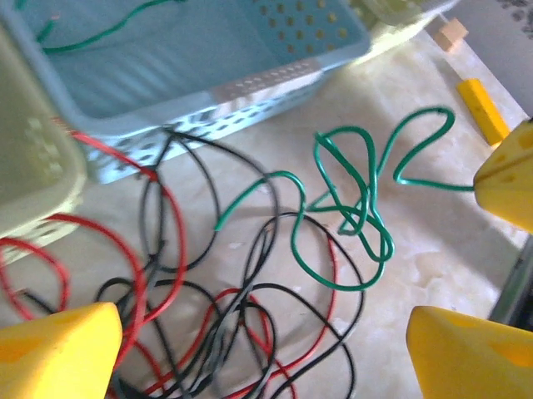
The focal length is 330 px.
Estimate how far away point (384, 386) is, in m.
0.23
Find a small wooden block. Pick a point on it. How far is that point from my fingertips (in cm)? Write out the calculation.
Where the fingertips would meet: at (263, 321), depth ≈ 9.4 cm
Small wooden block: at (450, 35), depth ≈ 44.0 cm
Forward = object depth - fingertip depth = 44.0 - 9.4 = 34.6 cm
Right of the fingertips ≈ 25.7 cm
Down from the fingertips ≈ -26.2 cm
Distance = sqrt(forward^2 + right^2 + down^2) = sqrt(34.6^2 + 25.7^2 + (-26.2)^2) = 50.4 cm
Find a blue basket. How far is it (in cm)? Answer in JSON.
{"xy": [206, 66], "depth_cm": 27.1}
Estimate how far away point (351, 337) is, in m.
0.24
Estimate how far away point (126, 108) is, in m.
0.23
